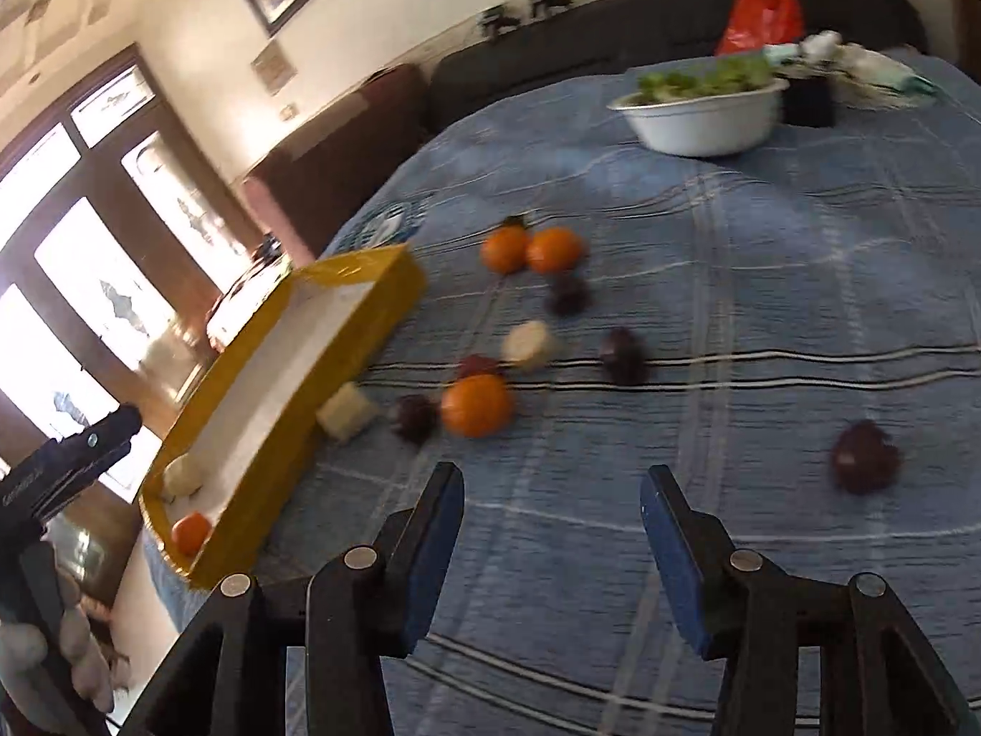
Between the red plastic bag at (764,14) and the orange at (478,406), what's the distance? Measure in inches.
41.5 in
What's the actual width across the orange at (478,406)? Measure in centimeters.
3.8 cm
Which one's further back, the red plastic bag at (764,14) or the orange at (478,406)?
the red plastic bag
